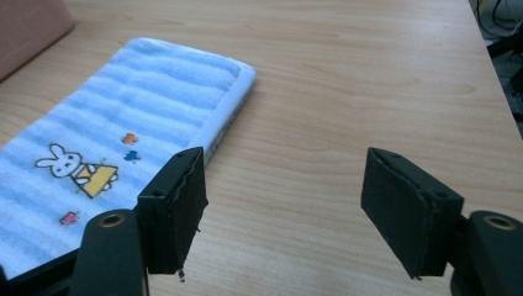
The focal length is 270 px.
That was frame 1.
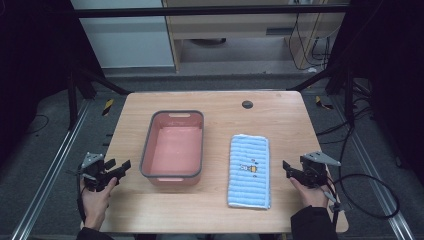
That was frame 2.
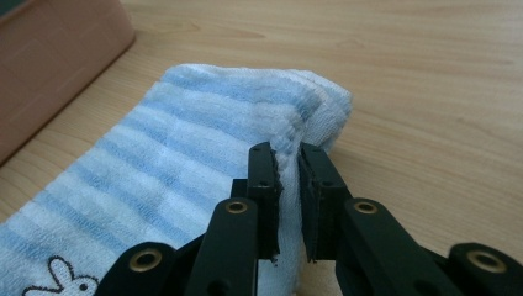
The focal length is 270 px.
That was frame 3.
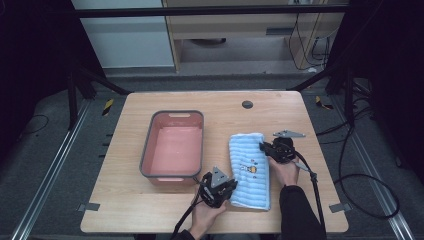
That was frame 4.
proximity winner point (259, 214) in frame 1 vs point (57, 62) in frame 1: point (259, 214) in frame 1
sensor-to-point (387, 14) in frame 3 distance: 221 millimeters
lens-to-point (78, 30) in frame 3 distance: 216 millimeters
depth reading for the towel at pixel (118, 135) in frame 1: 185 millimeters
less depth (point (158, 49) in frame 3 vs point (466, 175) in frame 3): point (466, 175) in frame 3
